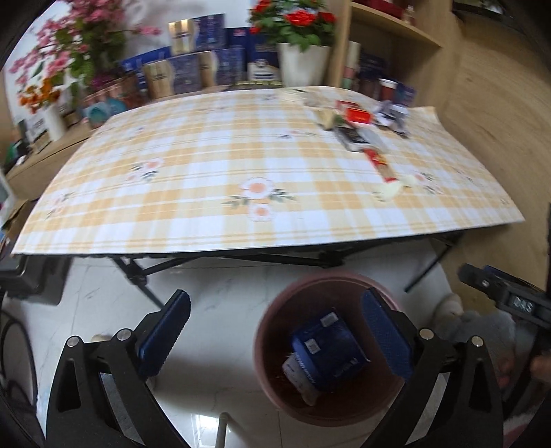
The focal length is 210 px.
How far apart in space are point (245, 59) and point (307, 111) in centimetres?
50.5

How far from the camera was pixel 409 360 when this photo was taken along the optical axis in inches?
2.09

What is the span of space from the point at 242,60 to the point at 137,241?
2.635 feet

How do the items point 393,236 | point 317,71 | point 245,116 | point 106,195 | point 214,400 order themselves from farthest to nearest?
1. point 317,71
2. point 214,400
3. point 245,116
4. point 106,195
5. point 393,236

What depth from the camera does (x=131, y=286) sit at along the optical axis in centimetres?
63.8

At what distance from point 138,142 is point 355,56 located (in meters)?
0.704

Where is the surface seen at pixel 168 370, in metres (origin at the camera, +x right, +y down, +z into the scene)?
(-0.320, 0.432, 0.480)

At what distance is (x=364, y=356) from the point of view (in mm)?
337

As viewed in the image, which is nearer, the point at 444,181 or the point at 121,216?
the point at 121,216

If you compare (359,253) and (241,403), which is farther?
(359,253)

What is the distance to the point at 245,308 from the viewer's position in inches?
24.99

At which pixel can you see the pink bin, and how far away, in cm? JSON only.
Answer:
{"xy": [309, 285], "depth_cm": 34.3}

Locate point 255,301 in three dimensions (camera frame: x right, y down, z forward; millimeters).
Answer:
(-61, 231, 651)

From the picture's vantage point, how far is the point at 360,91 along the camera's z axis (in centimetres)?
64.1

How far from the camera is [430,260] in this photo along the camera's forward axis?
76.3 cm

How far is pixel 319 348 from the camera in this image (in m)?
0.357

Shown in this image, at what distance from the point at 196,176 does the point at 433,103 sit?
93.2 centimetres

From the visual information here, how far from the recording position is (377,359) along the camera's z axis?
1.039 ft
